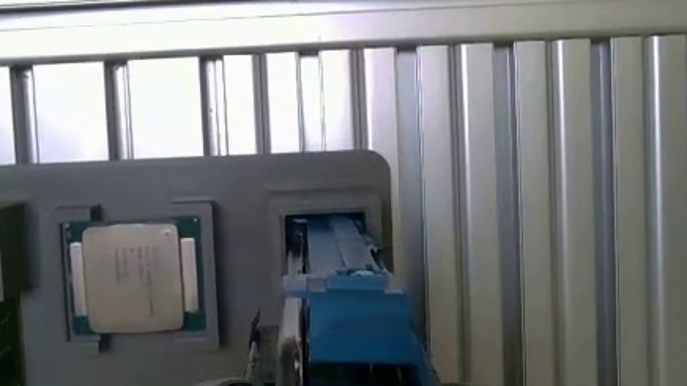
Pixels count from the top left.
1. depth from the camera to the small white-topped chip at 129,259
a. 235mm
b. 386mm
a
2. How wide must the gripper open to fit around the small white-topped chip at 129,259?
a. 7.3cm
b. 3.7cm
b
